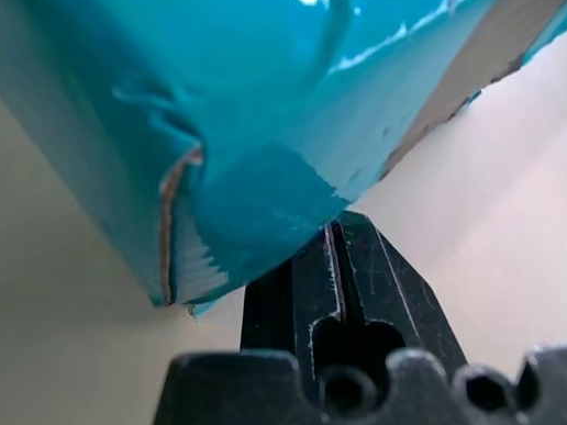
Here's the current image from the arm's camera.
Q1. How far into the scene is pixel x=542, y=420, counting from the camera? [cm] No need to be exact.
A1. 5 cm

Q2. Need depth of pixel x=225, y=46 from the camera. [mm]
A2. 42 mm

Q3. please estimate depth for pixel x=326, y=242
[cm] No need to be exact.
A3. 8 cm

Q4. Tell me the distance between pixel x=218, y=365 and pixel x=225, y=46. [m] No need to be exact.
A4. 0.04 m

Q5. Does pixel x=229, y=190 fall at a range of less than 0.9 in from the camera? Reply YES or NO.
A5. NO

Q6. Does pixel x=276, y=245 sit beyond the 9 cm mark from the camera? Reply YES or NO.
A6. NO

